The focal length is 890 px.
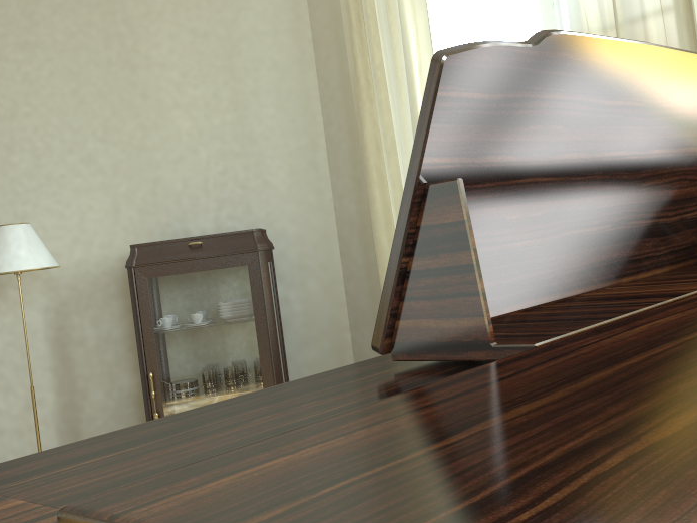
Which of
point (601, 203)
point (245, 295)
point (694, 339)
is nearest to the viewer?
point (694, 339)

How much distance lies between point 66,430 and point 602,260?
4.17 meters

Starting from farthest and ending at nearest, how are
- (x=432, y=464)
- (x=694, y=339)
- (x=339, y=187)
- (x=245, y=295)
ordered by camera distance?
1. (x=339, y=187)
2. (x=245, y=295)
3. (x=694, y=339)
4. (x=432, y=464)

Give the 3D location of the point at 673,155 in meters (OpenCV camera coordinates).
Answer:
(0.40, -0.13, 1.08)

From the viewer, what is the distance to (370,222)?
454 cm

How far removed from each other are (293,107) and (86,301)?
58.3 inches

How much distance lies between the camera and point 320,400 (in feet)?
2.20

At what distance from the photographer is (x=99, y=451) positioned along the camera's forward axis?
59cm

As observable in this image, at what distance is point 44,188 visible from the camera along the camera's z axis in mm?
4680

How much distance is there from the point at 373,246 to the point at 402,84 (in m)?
0.89

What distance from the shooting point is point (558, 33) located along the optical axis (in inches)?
31.5

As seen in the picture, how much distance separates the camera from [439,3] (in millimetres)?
4482

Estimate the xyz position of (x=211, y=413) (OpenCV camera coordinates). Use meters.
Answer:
(-0.10, 0.11, 0.68)

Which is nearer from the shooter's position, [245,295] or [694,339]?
[694,339]

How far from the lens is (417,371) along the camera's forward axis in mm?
742

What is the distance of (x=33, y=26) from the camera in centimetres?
466

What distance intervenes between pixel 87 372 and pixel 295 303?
1.14m

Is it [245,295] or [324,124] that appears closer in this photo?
[245,295]

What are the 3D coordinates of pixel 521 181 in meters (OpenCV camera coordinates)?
(0.17, -0.08, 0.84)

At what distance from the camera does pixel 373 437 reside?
0.38m

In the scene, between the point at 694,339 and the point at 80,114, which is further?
the point at 80,114

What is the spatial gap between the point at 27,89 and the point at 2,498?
4.57m

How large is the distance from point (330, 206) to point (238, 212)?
49 cm
